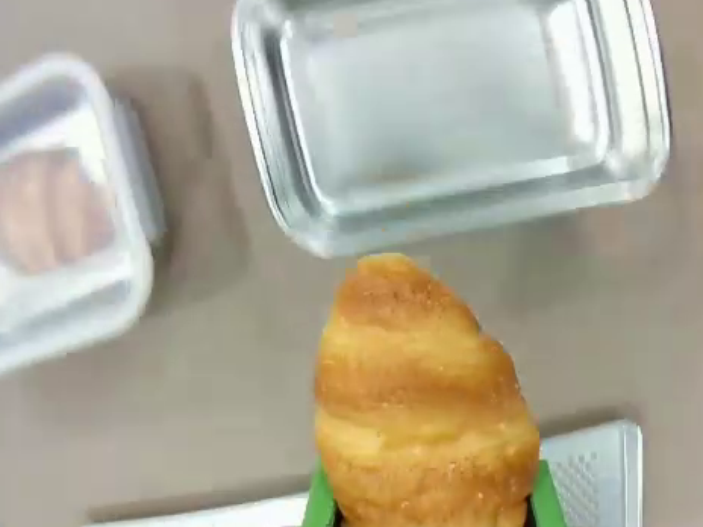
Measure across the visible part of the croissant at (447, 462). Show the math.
Real size ≈ 4.7 cm
Edges: (330, 484), (538, 446)
Size in the image = √((538 − 330)² + (484 − 446)²) = 211 px
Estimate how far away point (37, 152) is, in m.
0.226
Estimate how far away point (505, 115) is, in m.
0.271
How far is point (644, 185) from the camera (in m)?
0.233
